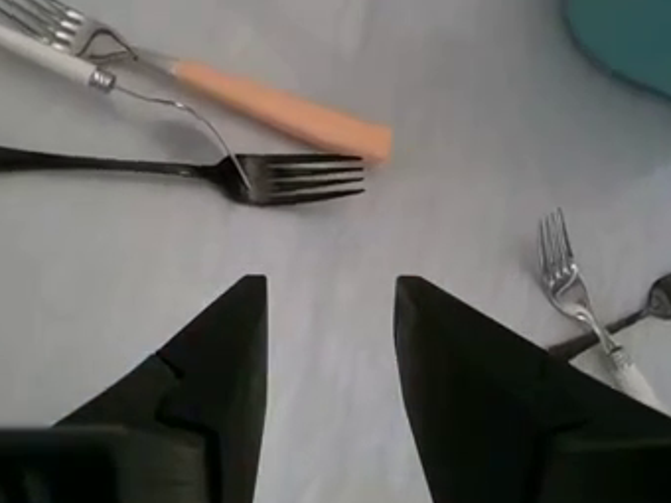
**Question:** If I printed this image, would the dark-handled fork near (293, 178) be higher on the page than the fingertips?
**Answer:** Yes.

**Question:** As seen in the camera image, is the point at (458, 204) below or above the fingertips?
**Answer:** Above.

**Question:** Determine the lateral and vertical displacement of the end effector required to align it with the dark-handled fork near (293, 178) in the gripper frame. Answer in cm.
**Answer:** 0.1 cm to the left, 4.4 cm down.

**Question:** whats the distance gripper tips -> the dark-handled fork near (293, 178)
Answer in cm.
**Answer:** 19.5 cm.

